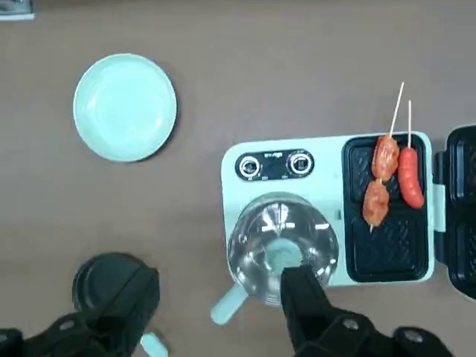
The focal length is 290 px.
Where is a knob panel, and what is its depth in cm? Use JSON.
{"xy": [274, 164], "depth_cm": 49.1}
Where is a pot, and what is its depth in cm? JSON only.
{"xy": [282, 249], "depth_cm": 38.6}
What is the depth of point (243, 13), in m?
0.53
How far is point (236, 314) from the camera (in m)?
0.57
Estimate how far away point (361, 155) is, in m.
0.48
